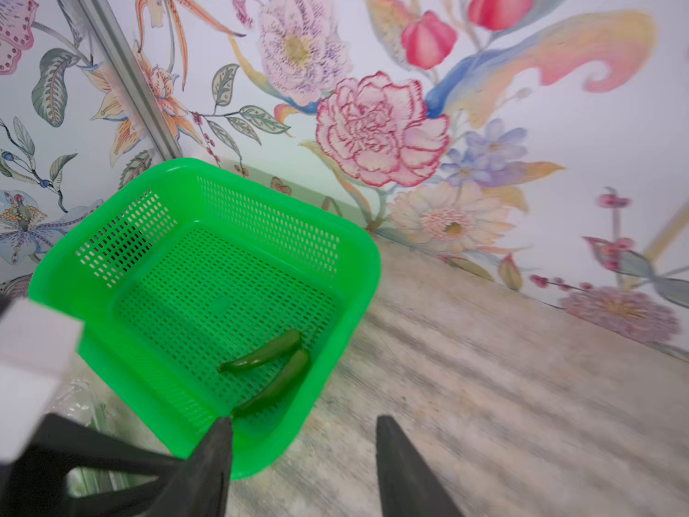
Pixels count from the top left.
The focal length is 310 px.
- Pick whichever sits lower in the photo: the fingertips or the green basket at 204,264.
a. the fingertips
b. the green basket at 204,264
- a
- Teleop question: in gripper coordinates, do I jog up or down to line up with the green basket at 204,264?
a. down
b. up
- a
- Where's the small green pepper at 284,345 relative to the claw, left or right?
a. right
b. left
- b
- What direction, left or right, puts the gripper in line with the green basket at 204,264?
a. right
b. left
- b
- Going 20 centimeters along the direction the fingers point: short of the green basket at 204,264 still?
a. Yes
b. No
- a
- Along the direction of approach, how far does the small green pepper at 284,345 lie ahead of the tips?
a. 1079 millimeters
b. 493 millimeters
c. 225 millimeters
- c
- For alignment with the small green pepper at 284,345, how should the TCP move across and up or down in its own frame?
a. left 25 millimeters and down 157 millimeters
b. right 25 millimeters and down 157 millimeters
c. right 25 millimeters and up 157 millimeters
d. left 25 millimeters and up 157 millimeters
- a
